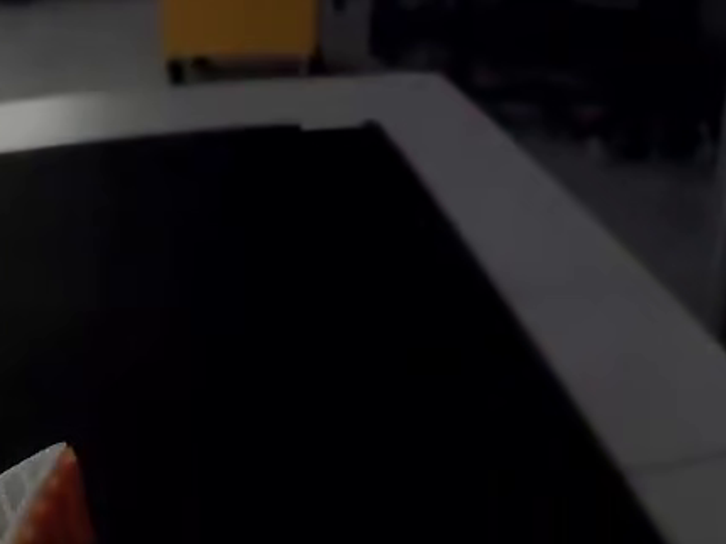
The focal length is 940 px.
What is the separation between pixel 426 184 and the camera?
78.2 centimetres

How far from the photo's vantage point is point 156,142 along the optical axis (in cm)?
88.6

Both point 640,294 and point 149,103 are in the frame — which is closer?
point 640,294

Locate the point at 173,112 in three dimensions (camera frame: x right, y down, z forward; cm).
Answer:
(-21.1, -17.8, 99.4)

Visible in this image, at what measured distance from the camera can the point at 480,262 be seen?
2.113ft

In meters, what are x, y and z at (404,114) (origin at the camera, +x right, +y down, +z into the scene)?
(0.043, -0.171, 0.992)

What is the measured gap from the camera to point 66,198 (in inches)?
29.42

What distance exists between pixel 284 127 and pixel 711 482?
0.614m

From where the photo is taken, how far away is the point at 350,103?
1.028 meters

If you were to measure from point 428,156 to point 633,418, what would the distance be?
43.4 cm

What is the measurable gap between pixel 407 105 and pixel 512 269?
431 millimetres

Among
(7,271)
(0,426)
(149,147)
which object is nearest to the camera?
(0,426)

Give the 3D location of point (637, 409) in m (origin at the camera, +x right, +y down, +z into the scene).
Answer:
(0.148, 0.074, 0.482)

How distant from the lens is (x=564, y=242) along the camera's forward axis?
0.687m

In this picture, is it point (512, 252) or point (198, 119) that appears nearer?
point (512, 252)

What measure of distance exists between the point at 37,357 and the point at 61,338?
2.5 centimetres

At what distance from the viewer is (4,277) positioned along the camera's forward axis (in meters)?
0.609

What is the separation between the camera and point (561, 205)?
0.758 m

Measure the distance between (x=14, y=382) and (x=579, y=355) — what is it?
12.92 inches

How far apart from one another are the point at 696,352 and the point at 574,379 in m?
0.091

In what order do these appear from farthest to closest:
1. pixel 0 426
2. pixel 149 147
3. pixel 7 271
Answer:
pixel 149 147, pixel 7 271, pixel 0 426

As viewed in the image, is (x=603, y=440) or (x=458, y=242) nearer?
(x=603, y=440)

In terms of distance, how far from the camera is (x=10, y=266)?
2.053 ft
